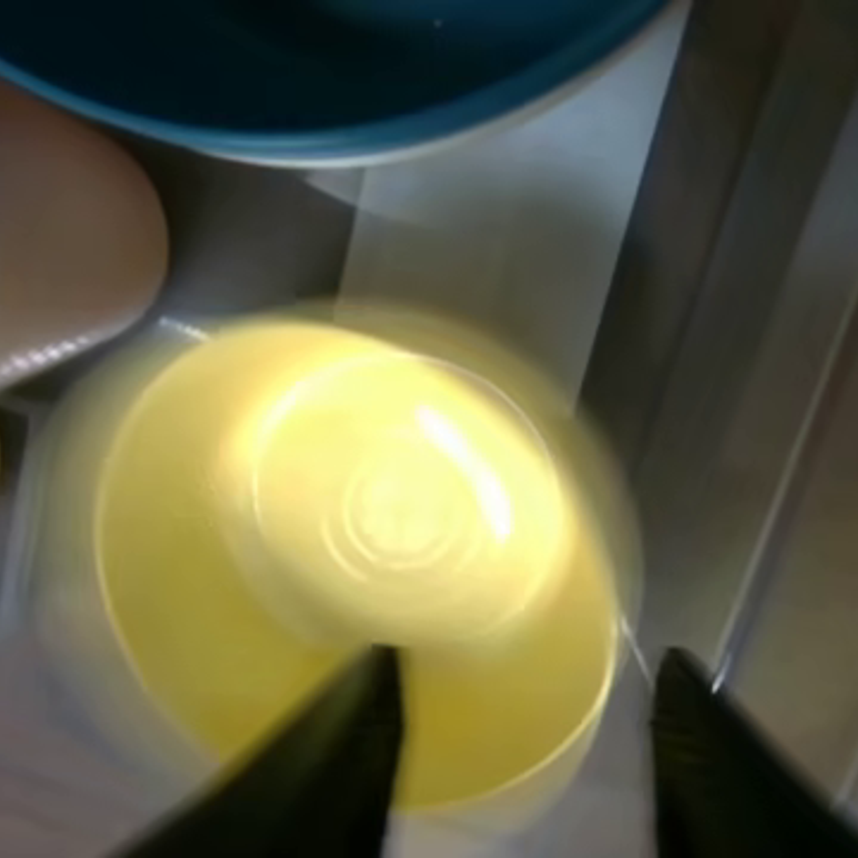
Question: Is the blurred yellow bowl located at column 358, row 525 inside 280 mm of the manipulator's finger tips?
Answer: yes

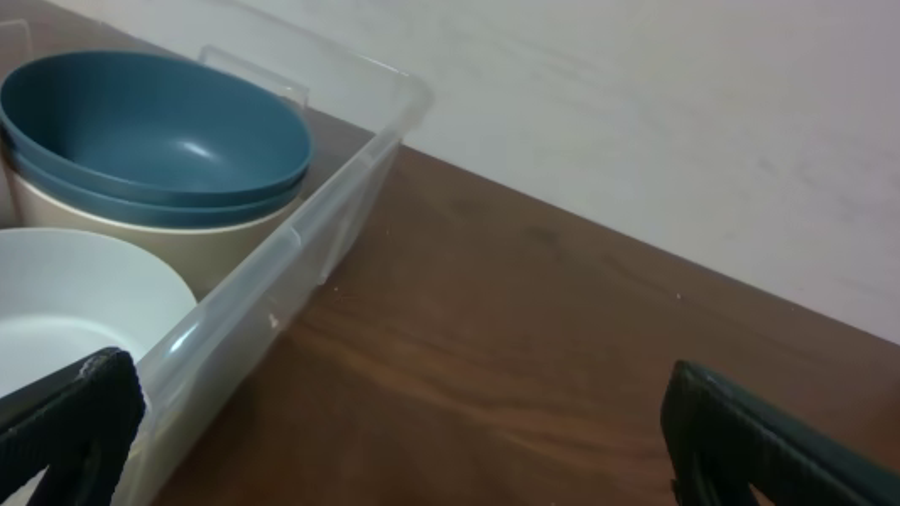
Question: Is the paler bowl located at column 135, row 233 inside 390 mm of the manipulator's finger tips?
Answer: yes

